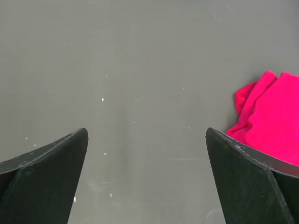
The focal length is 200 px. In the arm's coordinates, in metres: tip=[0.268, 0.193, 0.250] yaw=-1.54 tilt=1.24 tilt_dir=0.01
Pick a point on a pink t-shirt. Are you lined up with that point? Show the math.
Pink t-shirt: at (278, 119)
Where the gripper would land if lowered vertically: (141, 161)
Offset right in the picture: about 0.249 m
Offset up in the picture: about 0.072 m
Picture right, in the arm's axes = (cos(yaw), sin(yaw)) = (cos(-1.54), sin(-1.54)) = (0.031, -1.000)
Picture up, in the arm's axes = (-sin(yaw), cos(yaw)) = (1.000, 0.031)
Move = offset right * picture right + offset up * picture up = 0.249 * (0.031, -1.000) + 0.072 * (1.000, 0.031) = (0.080, -0.247) m
Target = tip + move = (0.268, 0.193) + (0.080, -0.247) = (0.348, -0.054) m
Distance to move = sqrt(0.080^2 + (-0.247)^2) = 0.260 m
Lined up (within 0.02 m)? 0.260 >= 0.02, so no
